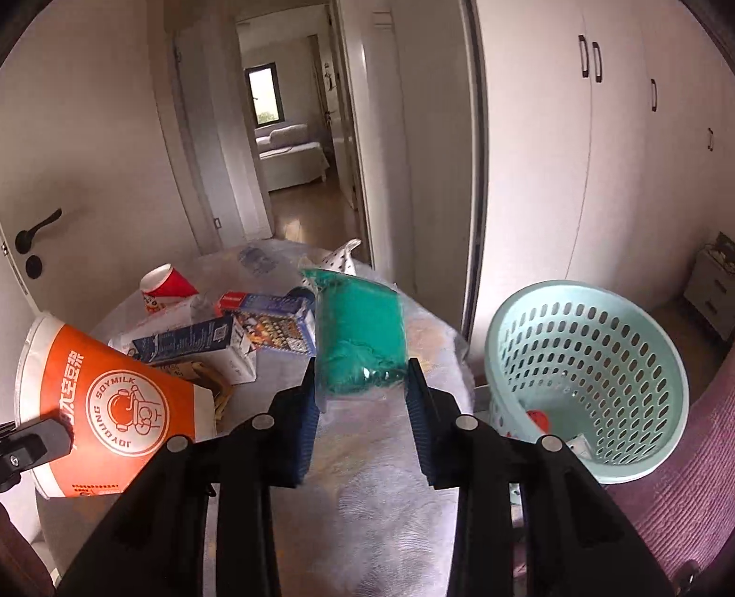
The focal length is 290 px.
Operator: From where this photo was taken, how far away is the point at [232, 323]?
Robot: 22 cm
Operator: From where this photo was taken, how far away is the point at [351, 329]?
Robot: 11 cm
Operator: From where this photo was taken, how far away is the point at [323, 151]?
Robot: 369 cm
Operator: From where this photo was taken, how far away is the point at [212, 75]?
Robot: 147 cm
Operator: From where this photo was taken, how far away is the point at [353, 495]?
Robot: 15 cm
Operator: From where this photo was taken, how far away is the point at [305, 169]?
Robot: 345 cm
